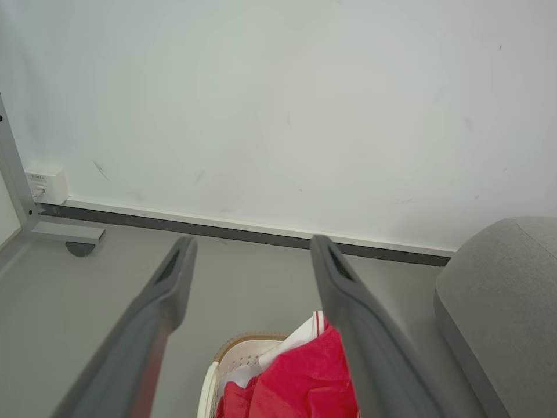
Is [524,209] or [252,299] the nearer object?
[252,299]

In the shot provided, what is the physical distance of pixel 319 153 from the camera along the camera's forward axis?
73.2cm

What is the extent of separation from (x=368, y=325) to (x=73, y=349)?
2.082ft

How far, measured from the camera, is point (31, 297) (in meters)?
0.547

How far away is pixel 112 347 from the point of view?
0.059 meters

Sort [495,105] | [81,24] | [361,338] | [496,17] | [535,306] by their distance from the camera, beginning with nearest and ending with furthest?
1. [361,338]
2. [535,306]
3. [81,24]
4. [496,17]
5. [495,105]

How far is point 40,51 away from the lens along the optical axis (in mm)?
559

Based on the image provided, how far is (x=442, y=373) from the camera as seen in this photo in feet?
2.042

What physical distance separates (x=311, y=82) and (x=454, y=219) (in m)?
0.579

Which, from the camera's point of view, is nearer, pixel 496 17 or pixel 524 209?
pixel 496 17

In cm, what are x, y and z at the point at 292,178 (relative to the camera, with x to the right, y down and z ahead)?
(3.5, -8.1, 76.5)

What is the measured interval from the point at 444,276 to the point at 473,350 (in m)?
0.164

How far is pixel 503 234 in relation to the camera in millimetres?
574

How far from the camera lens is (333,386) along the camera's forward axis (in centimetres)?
43.7

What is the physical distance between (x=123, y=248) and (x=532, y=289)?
87.3 cm

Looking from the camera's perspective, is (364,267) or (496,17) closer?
(496,17)

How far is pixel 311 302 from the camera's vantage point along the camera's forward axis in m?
0.719

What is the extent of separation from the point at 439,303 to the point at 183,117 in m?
0.737

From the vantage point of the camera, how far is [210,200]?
78.5cm

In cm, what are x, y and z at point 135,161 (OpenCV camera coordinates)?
(-37.3, -12.7, 70.8)

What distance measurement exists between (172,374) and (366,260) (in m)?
0.644

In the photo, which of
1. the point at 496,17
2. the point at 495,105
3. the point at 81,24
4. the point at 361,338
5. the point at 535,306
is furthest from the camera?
the point at 495,105

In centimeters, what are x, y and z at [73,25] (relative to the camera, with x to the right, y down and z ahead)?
(-42.4, -38.4, 54.4)
